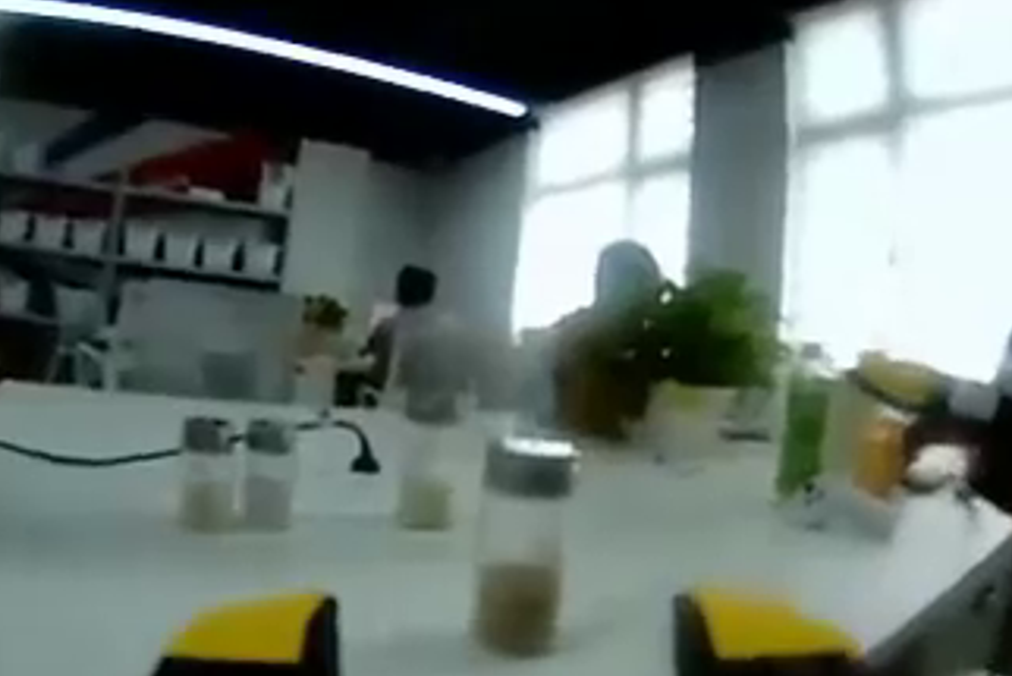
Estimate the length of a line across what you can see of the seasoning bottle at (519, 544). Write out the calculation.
Physical size ~ 4.8 cm
Edge pixels: (479, 540), (563, 550)
Size in the image = sqrt((563 - 479)**2 + (550 - 540)**2) = 85 px
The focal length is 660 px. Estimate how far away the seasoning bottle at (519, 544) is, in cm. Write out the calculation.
Depth = focal length * physical size / size in the image = 660 * 4.8 / 85 = 37.3 cm
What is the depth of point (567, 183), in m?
4.436
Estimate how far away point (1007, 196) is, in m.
1.965
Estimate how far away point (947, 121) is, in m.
2.201
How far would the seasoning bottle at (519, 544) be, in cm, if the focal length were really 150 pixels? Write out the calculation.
Depth = focal length * physical size / size in the image = 150 * 4.8 / 85 = 8.5 cm
